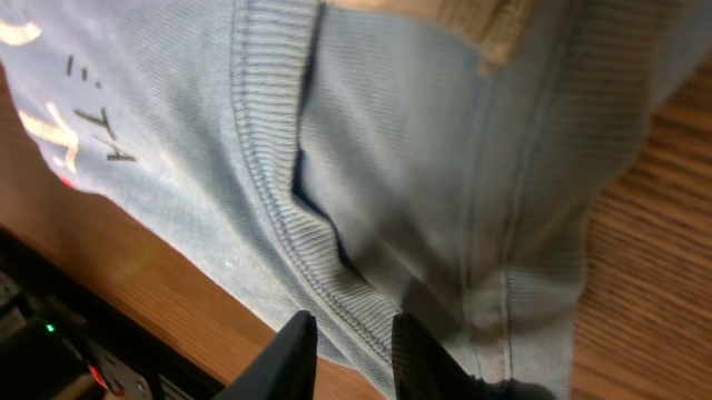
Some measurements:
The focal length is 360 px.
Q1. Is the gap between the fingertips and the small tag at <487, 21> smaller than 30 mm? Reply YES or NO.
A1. NO.

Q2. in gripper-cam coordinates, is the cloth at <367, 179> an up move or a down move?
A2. Up.

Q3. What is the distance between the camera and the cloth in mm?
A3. 78 mm.

